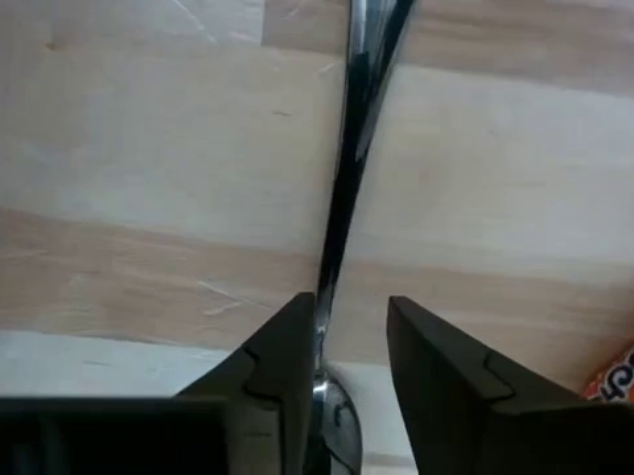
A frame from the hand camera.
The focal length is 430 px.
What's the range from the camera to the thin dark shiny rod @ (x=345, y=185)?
Looks like 4.7 in.
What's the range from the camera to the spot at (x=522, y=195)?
Looks like 4.8 in.
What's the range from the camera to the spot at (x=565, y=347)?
Looks like 5.5 in.
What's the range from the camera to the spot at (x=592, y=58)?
Looks like 4.3 in.
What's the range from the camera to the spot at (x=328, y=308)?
Looks like 5.2 in.
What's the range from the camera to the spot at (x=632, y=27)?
Looks like 4.2 in.
